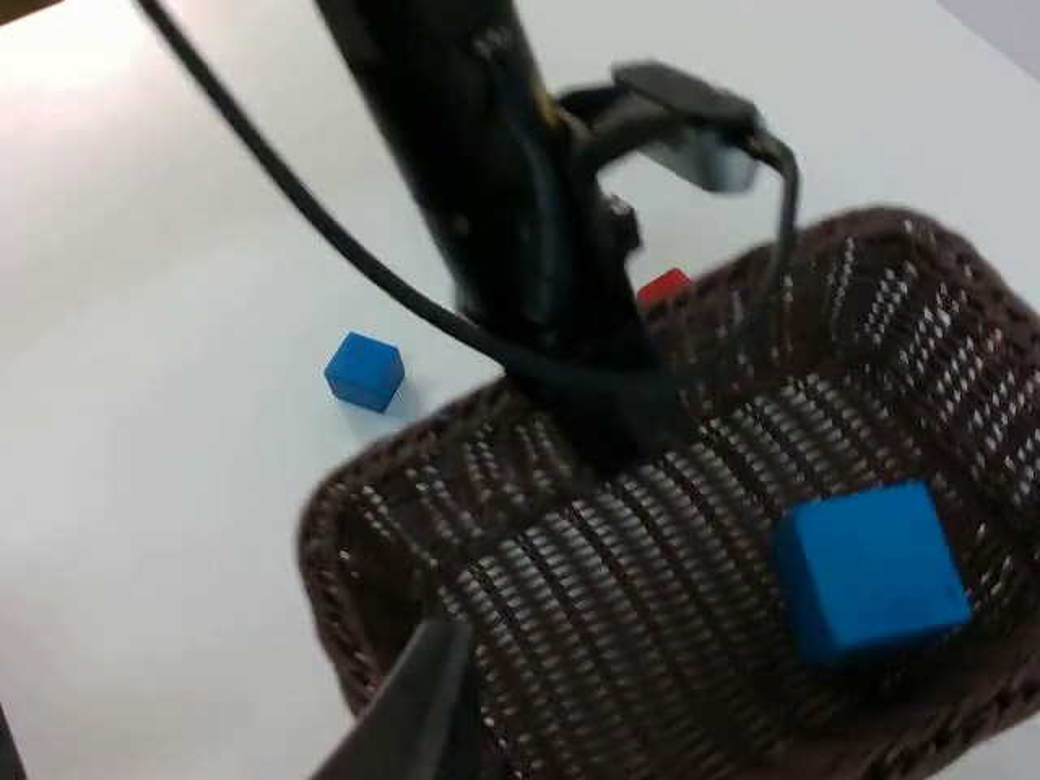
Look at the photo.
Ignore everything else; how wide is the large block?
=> The real-world width of the large block is close to 0.073 m.
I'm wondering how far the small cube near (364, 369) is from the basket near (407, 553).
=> The Euclidean distance from the basket to the small cube measures 0.112 m.
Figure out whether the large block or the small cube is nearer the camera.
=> Comparing the small cube with the large block, the nearer to the camera is the large block.
